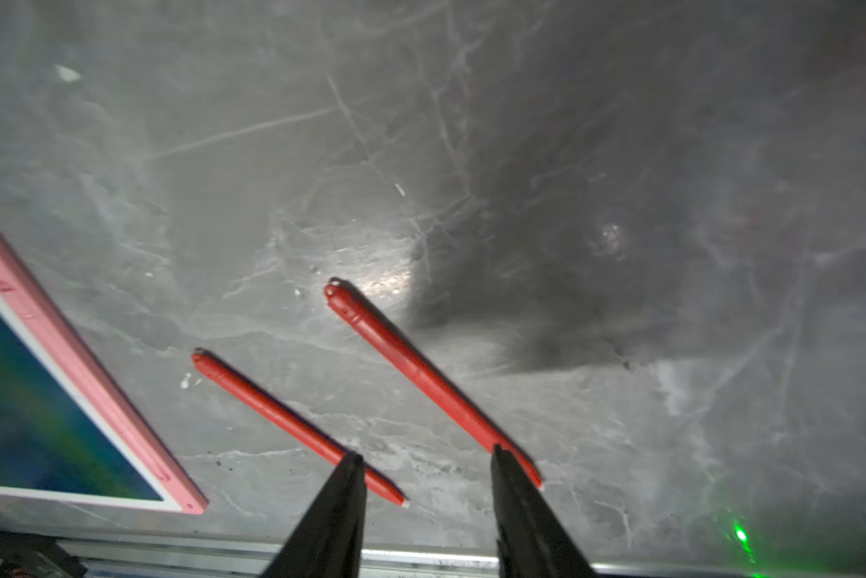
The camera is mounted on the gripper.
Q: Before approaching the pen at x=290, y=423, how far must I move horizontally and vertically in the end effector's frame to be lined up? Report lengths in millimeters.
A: It's 53 mm to the left and 28 mm down in the gripper's frame.
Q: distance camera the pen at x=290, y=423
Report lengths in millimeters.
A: 145 mm from the camera.
